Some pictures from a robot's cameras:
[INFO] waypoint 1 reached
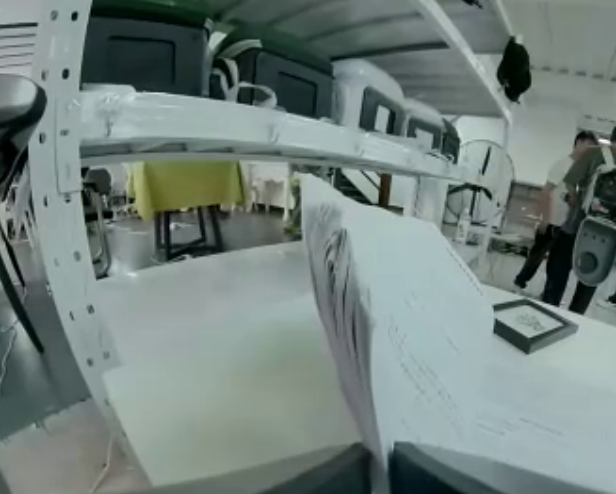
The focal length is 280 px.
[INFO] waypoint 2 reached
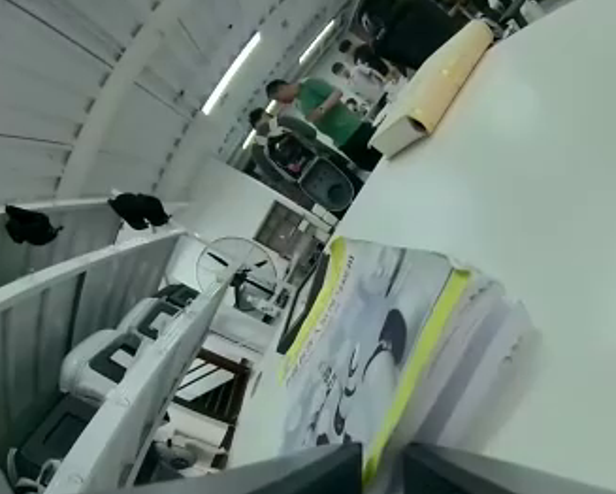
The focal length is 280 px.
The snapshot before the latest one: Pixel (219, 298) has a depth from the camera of 69.4 centimeters.
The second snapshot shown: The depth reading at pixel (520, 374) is 7.4 centimeters.
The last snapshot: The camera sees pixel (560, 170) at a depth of 10.6 centimeters.
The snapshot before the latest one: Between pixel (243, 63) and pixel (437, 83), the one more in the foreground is pixel (243, 63).
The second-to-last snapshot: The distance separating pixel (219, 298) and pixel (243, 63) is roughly 51.0 centimeters.
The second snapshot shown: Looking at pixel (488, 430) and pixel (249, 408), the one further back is pixel (249, 408).
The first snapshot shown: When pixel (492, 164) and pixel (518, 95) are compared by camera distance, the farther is pixel (492, 164).
